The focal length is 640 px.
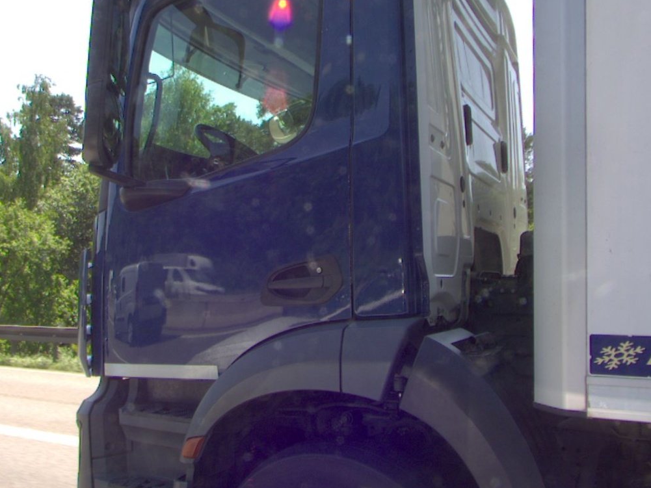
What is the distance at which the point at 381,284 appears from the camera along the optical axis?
202cm

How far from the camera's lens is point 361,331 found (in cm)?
208

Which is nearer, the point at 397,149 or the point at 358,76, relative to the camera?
the point at 397,149

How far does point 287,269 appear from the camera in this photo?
85.4 inches

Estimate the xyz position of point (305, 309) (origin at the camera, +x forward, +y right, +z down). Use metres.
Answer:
(2.11, -0.07, 0.21)

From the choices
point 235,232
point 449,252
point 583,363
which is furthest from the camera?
point 583,363

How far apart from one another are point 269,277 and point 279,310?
0.13 meters

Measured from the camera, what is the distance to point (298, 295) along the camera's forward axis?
6.96 ft

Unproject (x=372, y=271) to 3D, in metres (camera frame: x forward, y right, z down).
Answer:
(2.05, 0.15, 0.09)

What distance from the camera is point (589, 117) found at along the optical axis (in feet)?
5.88

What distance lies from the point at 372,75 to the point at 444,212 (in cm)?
49

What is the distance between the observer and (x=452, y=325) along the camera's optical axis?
1932mm

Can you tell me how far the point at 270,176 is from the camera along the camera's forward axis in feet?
7.50

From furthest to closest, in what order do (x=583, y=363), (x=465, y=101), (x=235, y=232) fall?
(x=583, y=363) > (x=235, y=232) > (x=465, y=101)

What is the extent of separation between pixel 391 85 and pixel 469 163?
0.34 m

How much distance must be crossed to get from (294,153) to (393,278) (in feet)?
2.16

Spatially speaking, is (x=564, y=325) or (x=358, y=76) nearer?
(x=358, y=76)

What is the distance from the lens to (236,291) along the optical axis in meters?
2.27

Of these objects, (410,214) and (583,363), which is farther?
(583,363)

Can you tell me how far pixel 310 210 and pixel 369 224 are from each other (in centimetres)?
21

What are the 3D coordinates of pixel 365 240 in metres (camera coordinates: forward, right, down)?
(2.07, 0.12, -0.01)

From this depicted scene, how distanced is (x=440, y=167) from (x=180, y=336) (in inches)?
43.8

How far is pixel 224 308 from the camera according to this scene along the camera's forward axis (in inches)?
89.8
